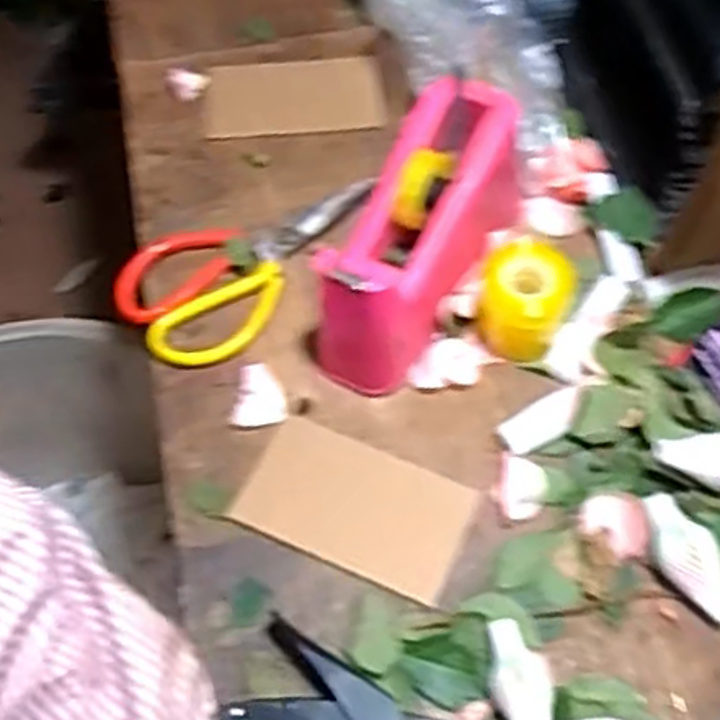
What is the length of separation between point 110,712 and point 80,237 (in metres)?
1.410

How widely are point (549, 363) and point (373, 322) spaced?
0.126m

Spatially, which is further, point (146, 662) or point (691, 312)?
point (691, 312)

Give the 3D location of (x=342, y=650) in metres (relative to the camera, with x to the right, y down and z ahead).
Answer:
(-0.010, 0.167, 0.572)

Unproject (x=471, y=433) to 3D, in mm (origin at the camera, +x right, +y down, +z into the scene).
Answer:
(74, 48, 643)

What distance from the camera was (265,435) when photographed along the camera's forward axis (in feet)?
2.141

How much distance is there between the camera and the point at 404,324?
648 mm

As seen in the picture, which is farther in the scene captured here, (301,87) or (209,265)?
(301,87)

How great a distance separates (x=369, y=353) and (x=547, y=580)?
18.5 centimetres

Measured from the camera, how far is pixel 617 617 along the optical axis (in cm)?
57.5

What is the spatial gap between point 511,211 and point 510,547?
0.869ft

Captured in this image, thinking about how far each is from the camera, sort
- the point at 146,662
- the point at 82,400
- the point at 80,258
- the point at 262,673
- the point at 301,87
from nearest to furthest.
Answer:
the point at 146,662 < the point at 262,673 < the point at 301,87 < the point at 82,400 < the point at 80,258

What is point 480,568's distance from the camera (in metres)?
0.600

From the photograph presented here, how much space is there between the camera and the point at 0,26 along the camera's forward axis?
195.9 centimetres

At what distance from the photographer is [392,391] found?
0.662m

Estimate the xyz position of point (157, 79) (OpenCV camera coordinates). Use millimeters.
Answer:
(-167, -233, 817)

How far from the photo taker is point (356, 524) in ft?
2.044

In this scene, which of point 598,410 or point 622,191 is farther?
point 622,191

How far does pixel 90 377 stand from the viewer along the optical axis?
1275 mm

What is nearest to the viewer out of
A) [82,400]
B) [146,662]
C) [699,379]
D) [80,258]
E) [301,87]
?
[146,662]

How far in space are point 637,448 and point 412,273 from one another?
0.611 feet

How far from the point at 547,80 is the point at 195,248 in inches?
12.74

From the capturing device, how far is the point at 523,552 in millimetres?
598
